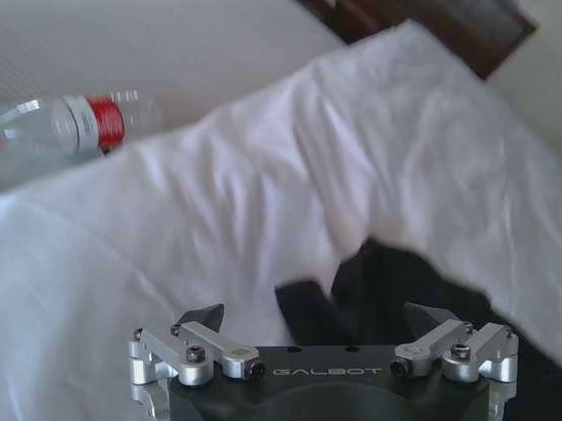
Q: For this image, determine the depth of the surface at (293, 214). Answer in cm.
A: 35.7 cm
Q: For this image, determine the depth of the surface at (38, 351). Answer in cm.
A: 17.6 cm
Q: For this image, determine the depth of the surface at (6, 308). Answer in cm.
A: 18.7 cm
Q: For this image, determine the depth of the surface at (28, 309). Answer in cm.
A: 19.0 cm
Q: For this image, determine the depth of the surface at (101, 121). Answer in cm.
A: 46.8 cm
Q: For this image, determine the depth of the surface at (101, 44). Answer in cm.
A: 66.3 cm
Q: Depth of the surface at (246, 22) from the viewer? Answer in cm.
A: 103.7 cm
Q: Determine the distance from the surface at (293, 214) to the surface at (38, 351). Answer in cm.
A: 22.4 cm
